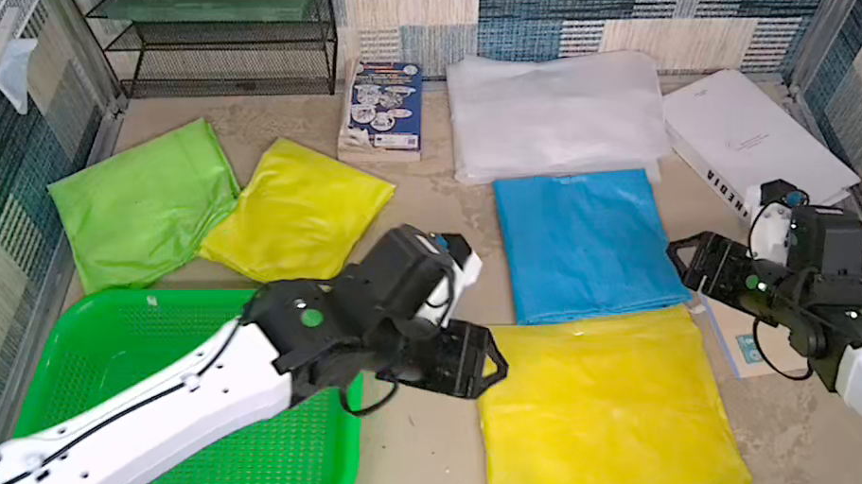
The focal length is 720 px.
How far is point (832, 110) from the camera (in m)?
1.18
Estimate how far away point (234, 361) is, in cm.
49.7
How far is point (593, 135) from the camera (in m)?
1.09
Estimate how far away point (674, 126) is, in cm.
111.7
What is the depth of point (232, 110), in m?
1.20
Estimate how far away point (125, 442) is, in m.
0.44
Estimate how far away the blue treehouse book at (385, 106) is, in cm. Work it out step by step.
Real span ~ 12.3 cm
Opposite edges: (347, 106), (423, 106)
Span in the image = 423 - 347 = 76 px
Depth = focal length * real span / span in the image = 720 * 12.3 / 76 = 116.5 cm
